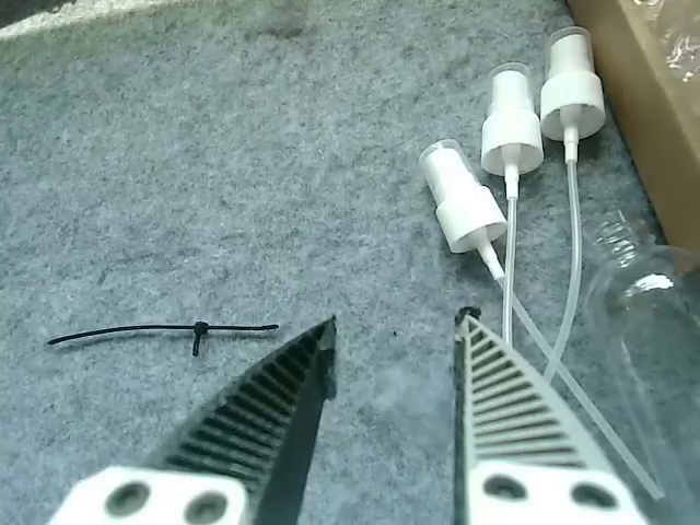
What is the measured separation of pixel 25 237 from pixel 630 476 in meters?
0.284

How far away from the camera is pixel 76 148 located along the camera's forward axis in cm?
26.4

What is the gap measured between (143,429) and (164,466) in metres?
0.138

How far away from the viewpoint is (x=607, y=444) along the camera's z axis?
0.163 m

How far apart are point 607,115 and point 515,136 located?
4.5 cm

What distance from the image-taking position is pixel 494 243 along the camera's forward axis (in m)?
0.192

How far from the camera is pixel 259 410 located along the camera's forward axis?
99 mm

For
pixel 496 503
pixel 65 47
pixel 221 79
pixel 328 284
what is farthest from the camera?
pixel 65 47

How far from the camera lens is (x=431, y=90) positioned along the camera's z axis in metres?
0.222

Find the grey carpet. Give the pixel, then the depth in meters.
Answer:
(164,164), 0.246 meters

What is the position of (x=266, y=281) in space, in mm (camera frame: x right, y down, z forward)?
(-36, 8, 212)

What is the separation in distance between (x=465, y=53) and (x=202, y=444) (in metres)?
0.201

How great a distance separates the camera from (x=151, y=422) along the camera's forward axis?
205 mm

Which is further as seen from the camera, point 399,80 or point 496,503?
point 399,80

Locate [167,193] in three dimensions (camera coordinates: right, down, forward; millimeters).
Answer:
(-88, -33, 240)

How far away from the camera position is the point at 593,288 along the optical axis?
17.8 cm

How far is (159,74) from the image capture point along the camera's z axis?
0.873 ft

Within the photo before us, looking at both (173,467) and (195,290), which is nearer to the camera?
(173,467)
